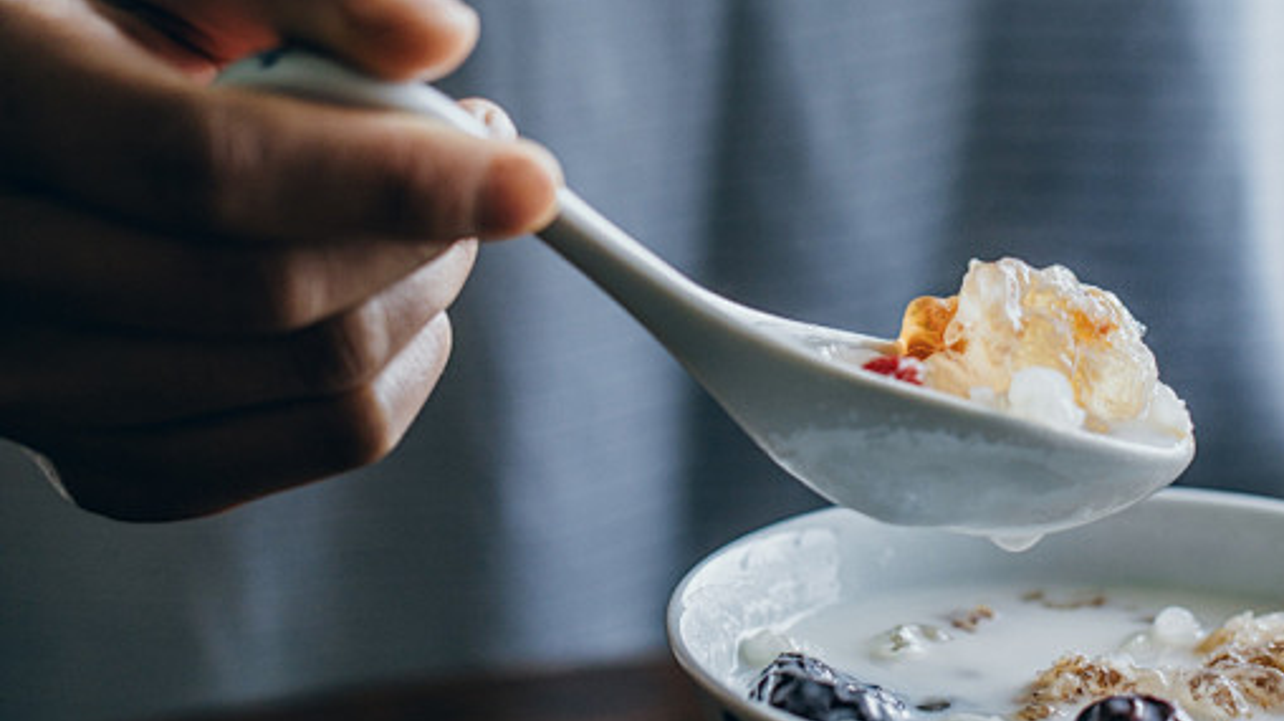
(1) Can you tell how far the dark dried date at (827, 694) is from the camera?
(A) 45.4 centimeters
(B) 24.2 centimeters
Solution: A
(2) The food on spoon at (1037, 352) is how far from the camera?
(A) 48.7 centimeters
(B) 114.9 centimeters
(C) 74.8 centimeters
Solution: A
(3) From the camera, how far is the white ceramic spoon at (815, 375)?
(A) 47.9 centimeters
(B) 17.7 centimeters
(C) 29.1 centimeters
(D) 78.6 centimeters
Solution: A
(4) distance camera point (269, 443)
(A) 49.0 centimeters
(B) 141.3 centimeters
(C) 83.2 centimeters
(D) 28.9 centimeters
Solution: A
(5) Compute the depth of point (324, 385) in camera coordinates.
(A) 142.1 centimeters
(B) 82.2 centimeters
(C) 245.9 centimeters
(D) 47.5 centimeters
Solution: D
